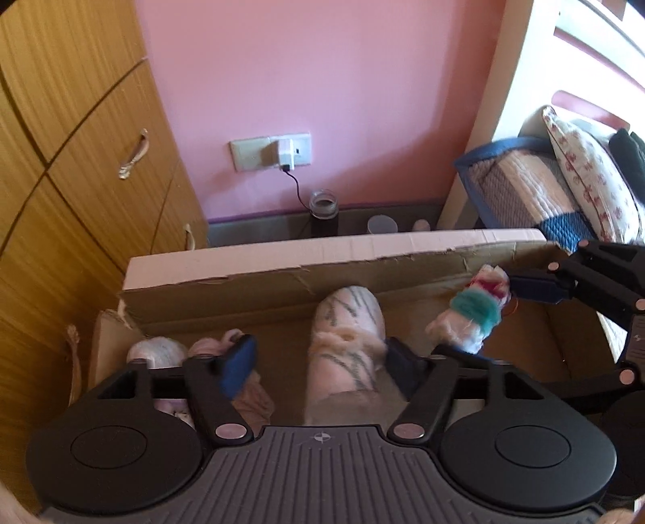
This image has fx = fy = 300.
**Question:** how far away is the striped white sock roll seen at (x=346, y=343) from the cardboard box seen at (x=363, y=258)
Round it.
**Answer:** 5 centimetres

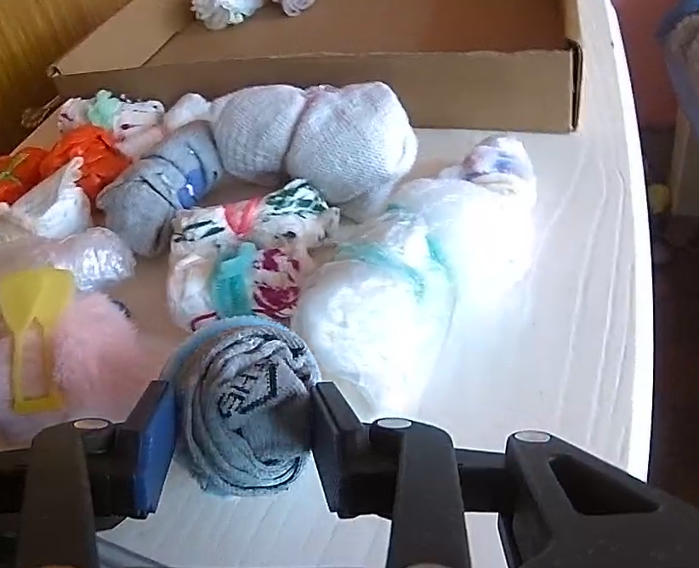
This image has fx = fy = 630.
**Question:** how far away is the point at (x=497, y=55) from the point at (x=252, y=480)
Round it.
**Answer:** 20 centimetres

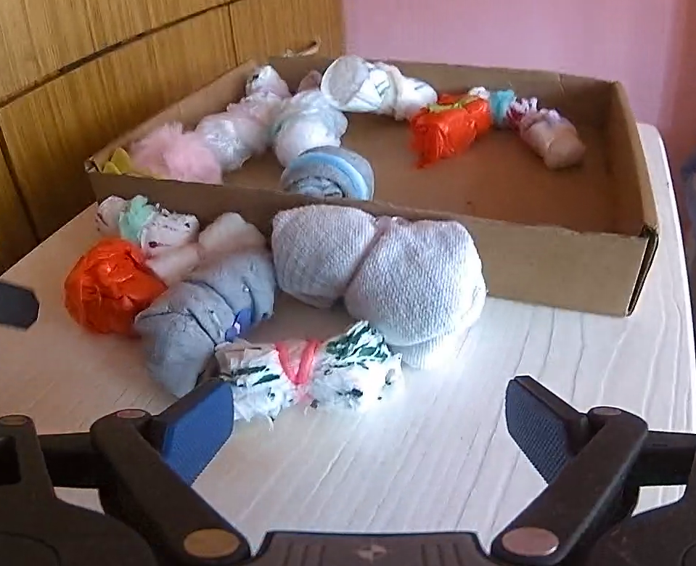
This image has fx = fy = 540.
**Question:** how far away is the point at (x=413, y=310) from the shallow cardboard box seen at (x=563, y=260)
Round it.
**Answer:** 7 centimetres

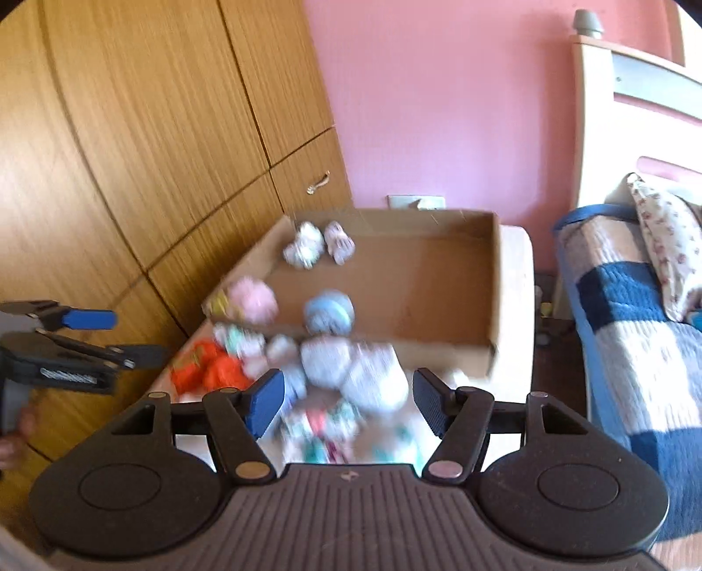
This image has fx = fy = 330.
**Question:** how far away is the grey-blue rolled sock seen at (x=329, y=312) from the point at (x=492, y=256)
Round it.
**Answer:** 18 centimetres

